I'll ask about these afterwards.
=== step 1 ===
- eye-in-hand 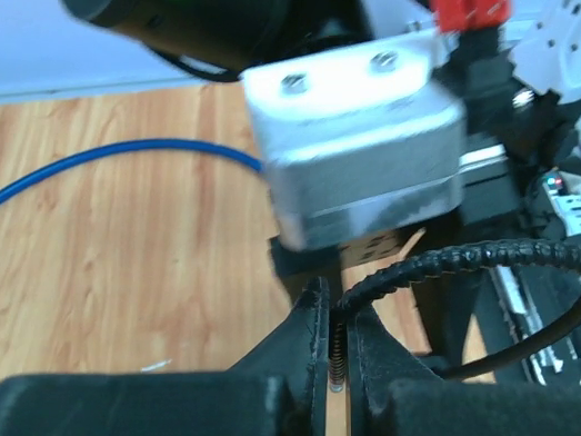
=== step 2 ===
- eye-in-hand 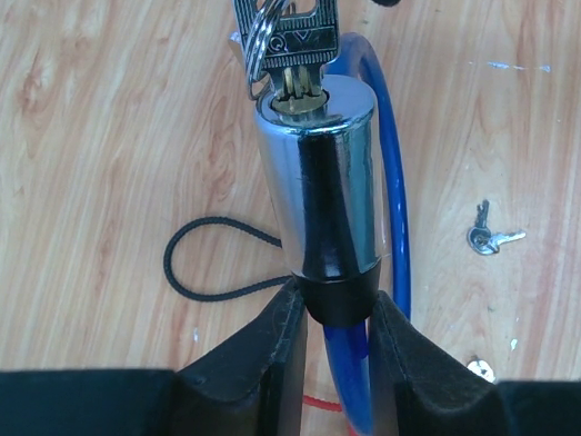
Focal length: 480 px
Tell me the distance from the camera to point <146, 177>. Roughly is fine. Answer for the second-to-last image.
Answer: roughly 569 mm
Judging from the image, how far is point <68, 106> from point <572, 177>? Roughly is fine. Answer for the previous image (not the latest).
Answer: roughly 625 mm
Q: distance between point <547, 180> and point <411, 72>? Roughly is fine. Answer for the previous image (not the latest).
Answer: roughly 490 mm
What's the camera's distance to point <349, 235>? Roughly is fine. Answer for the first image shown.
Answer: roughly 104 mm
